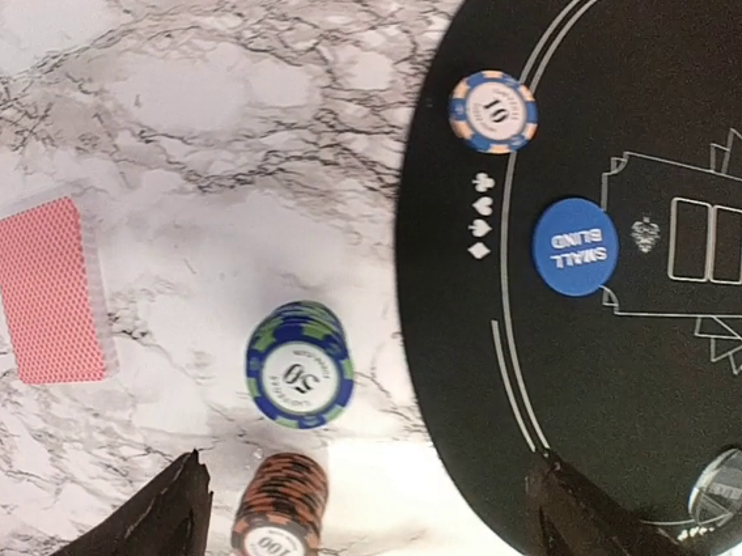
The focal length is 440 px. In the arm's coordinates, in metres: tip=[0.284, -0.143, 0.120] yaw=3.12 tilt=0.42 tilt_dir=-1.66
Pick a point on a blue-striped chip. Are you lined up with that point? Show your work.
Blue-striped chip: pixel (492, 111)
Going straight down, the gripper lands at: (360, 360)
Gap right in the image: about 0.063 m
Gap up in the image: about 0.115 m
Image right, in the arm's axes = (cos(yaw), sin(yaw)) = (cos(3.12), sin(3.12)) = (-1.000, 0.022)
Image up, in the arm's axes = (-sin(yaw), cos(yaw)) = (-0.022, -1.000)
Move = gap right * image right + gap up * image up = 0.063 * (-1.000, 0.022) + 0.115 * (-0.022, -1.000) = (-0.066, -0.114) m
New position = tip + move = (0.284, -0.143) + (-0.066, -0.114) = (0.218, -0.257) m
Length of the move = sqrt((-0.066)^2 + (-0.114)^2) = 0.132 m
Lined up (within 0.02 m)? 0.132 >= 0.02, so no
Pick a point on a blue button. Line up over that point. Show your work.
Blue button: pixel (577, 242)
Going straight down, the gripper lands at: (360, 360)
Gap right in the image: about 0.109 m
Gap up in the image: about 0.054 m
Image right, in the arm's axes = (cos(yaw), sin(yaw)) = (cos(3.12), sin(3.12)) = (-1.000, 0.022)
Image up, in the arm's axes = (-sin(yaw), cos(yaw)) = (-0.022, -1.000)
Move = gap right * image right + gap up * image up = 0.109 * (-1.000, 0.022) + 0.054 * (-0.022, -1.000) = (-0.110, -0.052) m
New position = tip + move = (0.284, -0.143) + (-0.110, -0.052) = (0.174, -0.195) m
Length of the move = sqrt((-0.110)^2 + (-0.052)^2) = 0.122 m
Lined up to begin with (within 0.02 m)? 0.122 >= 0.02, so no
